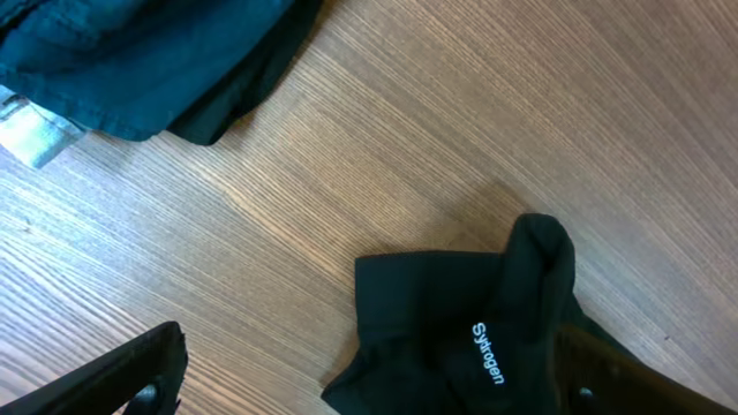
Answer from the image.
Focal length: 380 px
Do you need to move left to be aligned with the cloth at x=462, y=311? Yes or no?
No
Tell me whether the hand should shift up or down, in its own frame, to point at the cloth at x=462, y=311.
Down
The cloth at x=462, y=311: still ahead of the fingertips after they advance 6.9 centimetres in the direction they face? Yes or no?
Yes
